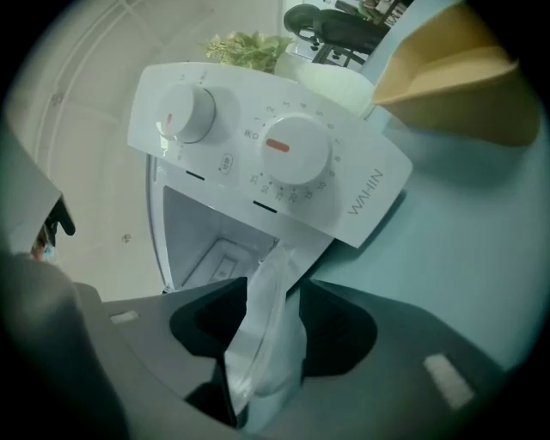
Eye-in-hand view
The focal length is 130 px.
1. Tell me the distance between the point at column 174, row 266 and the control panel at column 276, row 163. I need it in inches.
11.2 inches
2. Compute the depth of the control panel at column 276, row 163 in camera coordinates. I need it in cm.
5.9 centimeters
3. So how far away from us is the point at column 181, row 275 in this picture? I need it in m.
0.260 meters
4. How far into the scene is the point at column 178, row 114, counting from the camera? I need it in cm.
5.2 centimeters
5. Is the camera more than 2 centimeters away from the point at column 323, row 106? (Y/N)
Y
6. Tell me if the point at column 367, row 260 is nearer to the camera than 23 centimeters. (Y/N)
Y
